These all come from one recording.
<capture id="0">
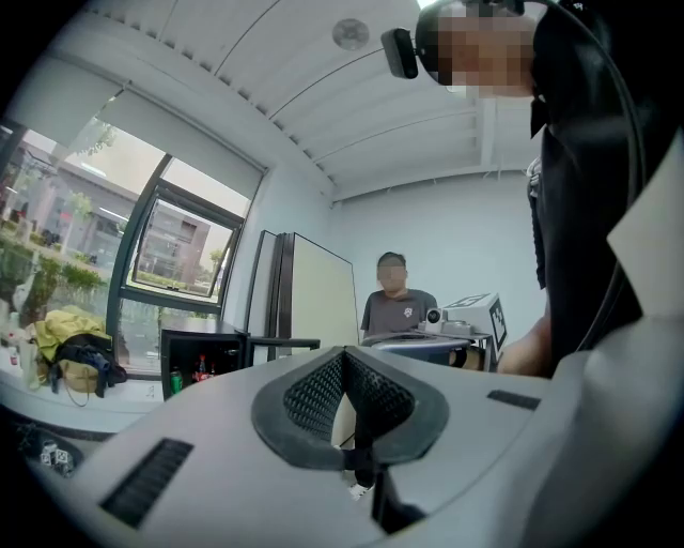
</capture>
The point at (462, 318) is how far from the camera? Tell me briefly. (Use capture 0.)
Its depth is about 16 centimeters.
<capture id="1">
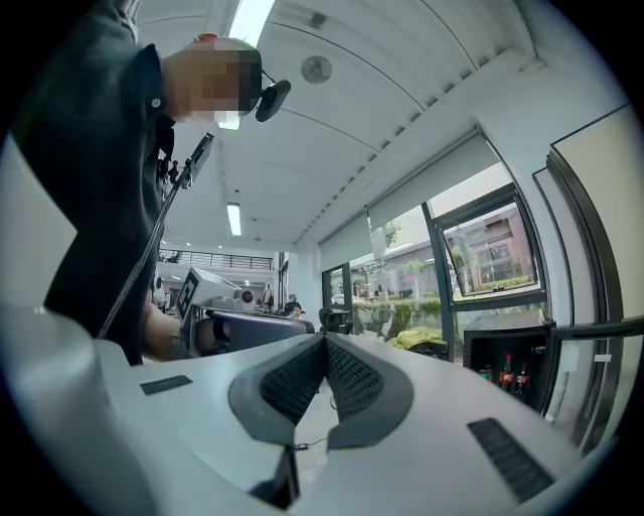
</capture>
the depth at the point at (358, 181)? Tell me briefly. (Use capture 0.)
Looks like 208 centimeters.
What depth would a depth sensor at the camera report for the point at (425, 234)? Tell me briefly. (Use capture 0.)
I'd say 160 centimeters.
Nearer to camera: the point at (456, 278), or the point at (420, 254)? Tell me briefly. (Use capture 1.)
The point at (456, 278) is the nearer one.
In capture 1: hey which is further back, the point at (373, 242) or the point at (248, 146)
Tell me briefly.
The point at (373, 242) is further away.
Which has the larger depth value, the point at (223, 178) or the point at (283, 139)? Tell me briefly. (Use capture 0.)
The point at (283, 139) is farther.
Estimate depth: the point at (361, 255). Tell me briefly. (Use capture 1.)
It's about 235 centimeters away.
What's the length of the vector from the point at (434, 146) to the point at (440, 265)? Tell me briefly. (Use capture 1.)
That's roughly 126 centimeters.
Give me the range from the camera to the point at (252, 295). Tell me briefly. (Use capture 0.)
Roughly 120 centimeters.
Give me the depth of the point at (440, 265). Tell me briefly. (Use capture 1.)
I'd estimate 128 centimeters.
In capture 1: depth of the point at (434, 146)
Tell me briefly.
I'd say 119 centimeters.
